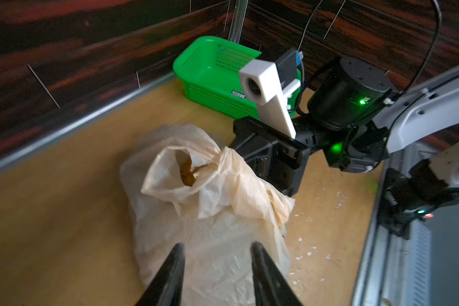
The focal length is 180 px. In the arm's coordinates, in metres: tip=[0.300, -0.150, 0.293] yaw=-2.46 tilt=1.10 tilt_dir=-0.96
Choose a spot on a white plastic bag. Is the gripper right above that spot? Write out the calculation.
White plastic bag: at (247, 221)
Where the gripper would land: (192, 277)
Error right in the image ≈ 0.047 m
Error up in the image ≈ 0.039 m
Image right, in the arm's axes = (cos(yaw), sin(yaw)) = (cos(-2.46), sin(-2.46)) = (-0.777, -0.630)
Image up, in the arm's axes = (-sin(yaw), cos(yaw)) = (0.630, -0.777)
Move = error right × image right + error up × image up = 0.047 × (-0.777, -0.630) + 0.039 × (0.630, -0.777) = (-0.012, -0.060) m
New position = tip + move = (0.300, -0.150) + (-0.012, -0.060) = (0.288, -0.210) m
Length of the move = √((-0.012)² + (-0.060)²) = 0.061 m
Lined up (within 0.02 m)? 0.061 ≥ 0.02, so no
